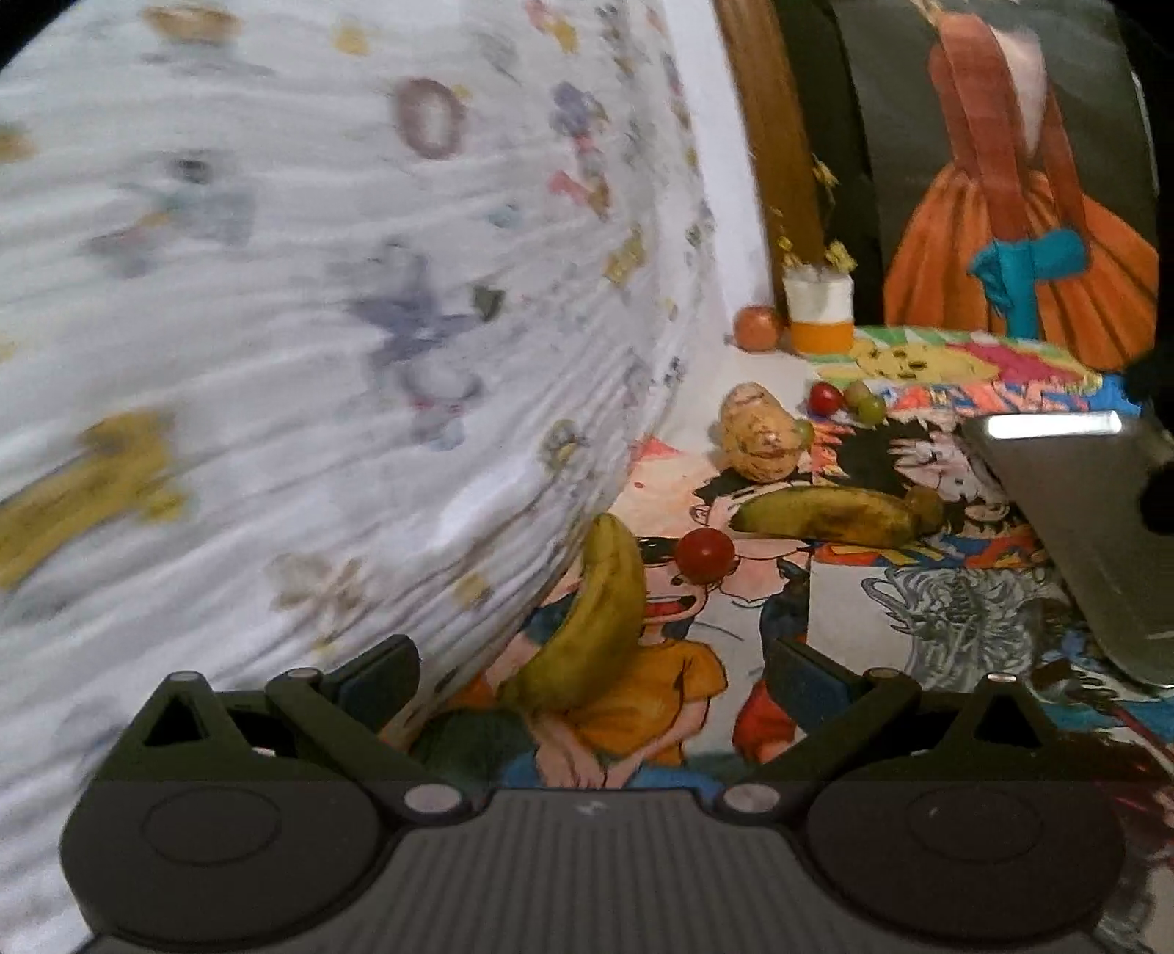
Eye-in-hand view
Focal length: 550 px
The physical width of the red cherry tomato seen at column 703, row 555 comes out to 3.1 cm.
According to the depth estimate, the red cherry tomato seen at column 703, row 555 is 27.9 cm from the camera.
